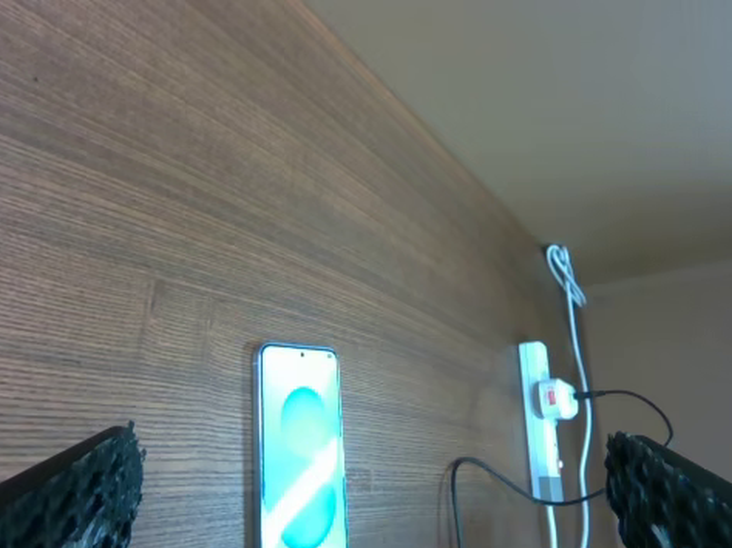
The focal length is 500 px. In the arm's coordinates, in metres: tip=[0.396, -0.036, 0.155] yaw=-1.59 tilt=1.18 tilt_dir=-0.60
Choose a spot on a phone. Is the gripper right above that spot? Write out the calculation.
Phone: pixel (301, 519)
Spot straight below the gripper: (16, 475)
Gap right in the picture: about 0.149 m
Gap up in the picture: about -0.016 m
Picture right, in the arm's axes = (cos(yaw), sin(yaw)) = (cos(-1.59), sin(-1.59)) = (-0.019, -1.000)
Picture up, in the arm's axes = (-sin(yaw), cos(yaw)) = (1.000, -0.019)
Move = gap right * picture right + gap up * picture up = 0.149 * (-0.019, -1.000) + (-0.016) * (1.000, -0.019) = (-0.019, -0.149) m
Goal = tip + move = (0.396, -0.036) + (-0.019, -0.149) = (0.377, -0.185) m
Length of the move = sqrt((-0.019)^2 + (-0.149)^2) = 0.150 m
Lined up (within 0.02 m)? 0.150 >= 0.02, so no
